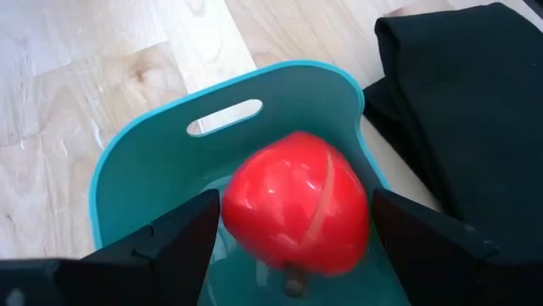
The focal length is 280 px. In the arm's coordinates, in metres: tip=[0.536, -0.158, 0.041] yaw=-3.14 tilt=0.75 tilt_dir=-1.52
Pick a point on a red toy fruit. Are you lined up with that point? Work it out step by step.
Red toy fruit: pixel (297, 218)
Going straight down, the gripper lands at: (299, 203)
Error right in the image: about -0.002 m
Error up in the image: about -0.009 m
Image right, in the arm's axes = (cos(yaw), sin(yaw)) = (cos(-3.14), sin(-3.14)) = (-1.000, -0.002)
Image up, in the arm's axes = (-sin(yaw), cos(yaw)) = (0.002, -1.000)
Move = error right * image right + error up * image up = -0.002 * (-1.000, -0.002) + (-0.009) * (0.002, -1.000) = (0.002, 0.009) m
New position = tip + move = (0.536, -0.158) + (0.002, 0.009) = (0.538, -0.149) m
Length of the move = sqrt(0.002^2 + 0.009^2) = 0.009 m
Lined up (within 0.02 m)? 0.009 < 0.02, so yes
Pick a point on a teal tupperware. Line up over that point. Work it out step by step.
Teal tupperware: pixel (161, 165)
Going straight down, the gripper lands at: (299, 203)
Error right in the image: about -0.058 m
Error up in the image: about 0.016 m
Image right, in the arm's axes = (cos(yaw), sin(yaw)) = (cos(-3.14), sin(-3.14)) = (-1.000, -0.002)
Image up, in the arm's axes = (-sin(yaw), cos(yaw)) = (0.002, -1.000)
Move = error right * image right + error up * image up = -0.058 * (-1.000, -0.002) + 0.016 * (0.002, -1.000) = (0.058, -0.016) m
New position = tip + move = (0.536, -0.158) + (0.058, -0.016) = (0.594, -0.174) m
Length of the move = sqrt(0.058^2 + (-0.016)^2) = 0.060 m
Lined up before the move (within 0.02 m)? 0.060 >= 0.02, so no
